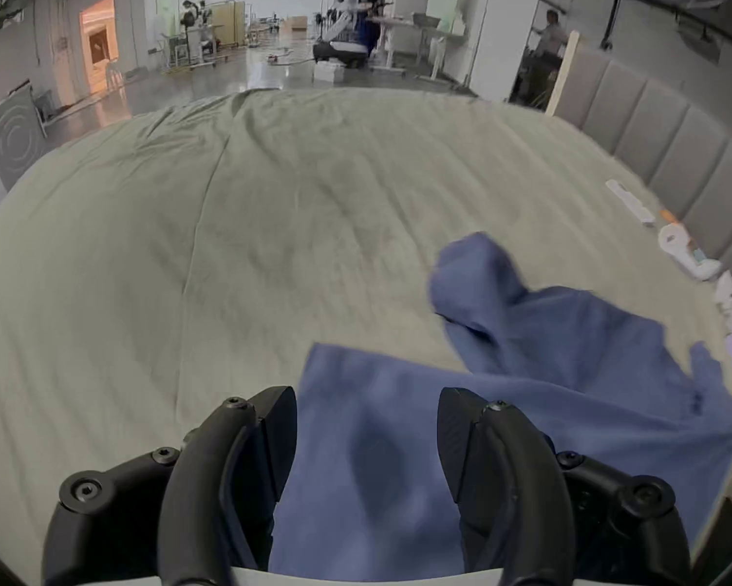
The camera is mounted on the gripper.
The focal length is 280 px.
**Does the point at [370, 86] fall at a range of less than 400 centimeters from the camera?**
yes

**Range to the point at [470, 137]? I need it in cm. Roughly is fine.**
Looking through the camera, the point at [470, 137] is about 44 centimeters away.

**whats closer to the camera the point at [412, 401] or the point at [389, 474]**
Between the point at [412, 401] and the point at [389, 474], the lens is nearest to the point at [389, 474].

